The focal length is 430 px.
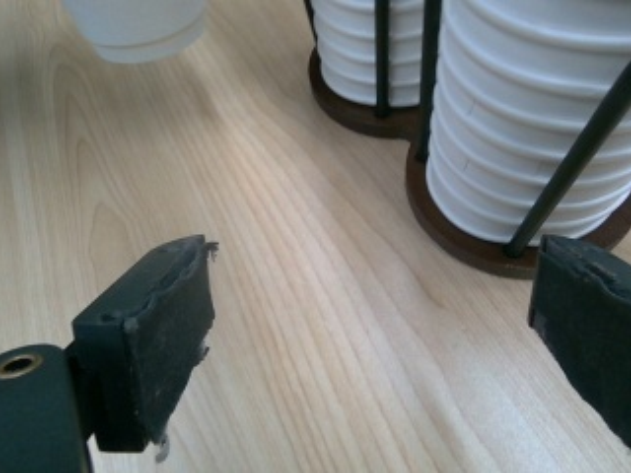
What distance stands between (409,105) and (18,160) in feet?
0.799

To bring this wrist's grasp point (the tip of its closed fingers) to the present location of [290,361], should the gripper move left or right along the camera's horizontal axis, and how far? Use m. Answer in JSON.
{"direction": "left", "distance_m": 0.025}

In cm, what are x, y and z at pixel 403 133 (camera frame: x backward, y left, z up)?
(-23.1, -4.8, 5.6)

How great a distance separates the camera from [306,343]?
18.9cm

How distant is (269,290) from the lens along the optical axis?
20.4 cm

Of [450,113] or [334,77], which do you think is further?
[334,77]

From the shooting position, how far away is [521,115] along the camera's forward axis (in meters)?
0.123

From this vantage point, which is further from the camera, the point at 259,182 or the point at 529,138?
the point at 259,182

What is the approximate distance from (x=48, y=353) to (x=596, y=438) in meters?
0.177

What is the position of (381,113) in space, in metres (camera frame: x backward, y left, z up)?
(-0.229, -0.036, 0.066)

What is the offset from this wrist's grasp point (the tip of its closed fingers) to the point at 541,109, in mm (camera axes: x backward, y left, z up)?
(-7, -50, 43)

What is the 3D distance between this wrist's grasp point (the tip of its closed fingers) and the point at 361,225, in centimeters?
10.3

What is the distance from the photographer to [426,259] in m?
0.199

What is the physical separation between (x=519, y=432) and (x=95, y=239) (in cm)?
22.3

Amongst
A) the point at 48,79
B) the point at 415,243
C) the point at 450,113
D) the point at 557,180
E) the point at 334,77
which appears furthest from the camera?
the point at 48,79

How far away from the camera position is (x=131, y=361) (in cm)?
6.2

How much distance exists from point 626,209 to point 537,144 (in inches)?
3.41

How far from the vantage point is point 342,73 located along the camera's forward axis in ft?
0.742

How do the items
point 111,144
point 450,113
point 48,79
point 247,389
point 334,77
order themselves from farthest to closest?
point 48,79
point 111,144
point 334,77
point 247,389
point 450,113

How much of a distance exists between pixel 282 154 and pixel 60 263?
132 millimetres

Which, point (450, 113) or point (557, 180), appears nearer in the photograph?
point (557, 180)

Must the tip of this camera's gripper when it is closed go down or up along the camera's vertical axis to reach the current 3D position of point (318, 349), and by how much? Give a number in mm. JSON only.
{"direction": "down", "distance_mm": 43}

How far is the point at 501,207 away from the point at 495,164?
2.3 centimetres

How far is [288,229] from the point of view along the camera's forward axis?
0.219 m

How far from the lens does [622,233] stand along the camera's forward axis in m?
0.178

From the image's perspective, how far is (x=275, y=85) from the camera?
0.275m

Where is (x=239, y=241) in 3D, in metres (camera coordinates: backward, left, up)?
(-0.221, 0.038, -0.002)
